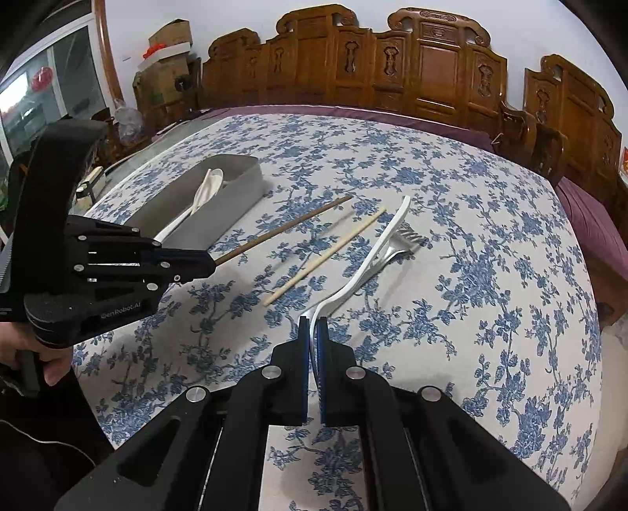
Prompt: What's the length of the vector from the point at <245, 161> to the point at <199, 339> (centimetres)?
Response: Around 26.2 cm.

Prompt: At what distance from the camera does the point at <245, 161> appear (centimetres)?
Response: Roughly 33.5 cm from the viewpoint.

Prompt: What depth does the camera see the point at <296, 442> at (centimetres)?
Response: Roughly 14.3 cm.

